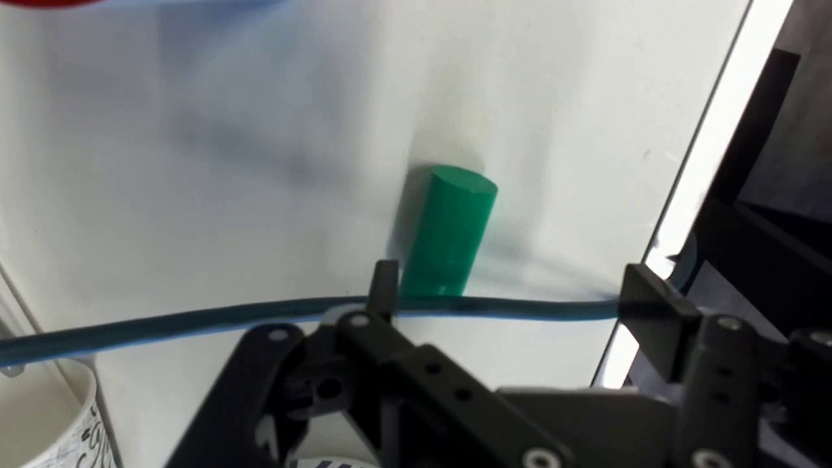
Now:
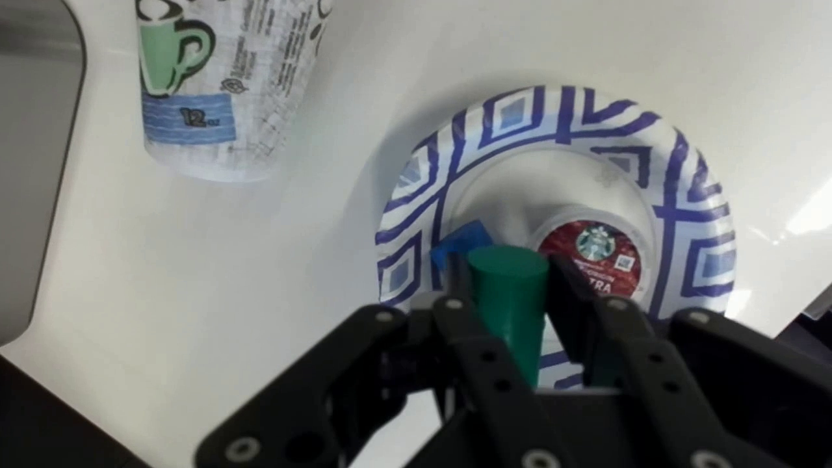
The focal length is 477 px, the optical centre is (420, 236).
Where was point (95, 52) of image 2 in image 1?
out of view
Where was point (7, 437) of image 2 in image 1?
out of view
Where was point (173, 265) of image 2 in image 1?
out of view
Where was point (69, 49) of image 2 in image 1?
out of view
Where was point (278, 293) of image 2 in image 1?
out of view
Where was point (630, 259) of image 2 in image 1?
out of view
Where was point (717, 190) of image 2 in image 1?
out of view
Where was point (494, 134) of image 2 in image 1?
out of view
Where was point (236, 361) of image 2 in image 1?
out of view
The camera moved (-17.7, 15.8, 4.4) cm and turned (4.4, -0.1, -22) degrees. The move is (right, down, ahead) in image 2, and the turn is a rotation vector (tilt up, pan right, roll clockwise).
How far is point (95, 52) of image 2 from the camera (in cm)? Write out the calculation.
In image 1: out of view, so can't triangulate
Depth ≈ 27.8 cm
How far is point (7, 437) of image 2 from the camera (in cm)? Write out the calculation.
In image 1: out of view, so can't triangulate
Depth ≈ 33.6 cm
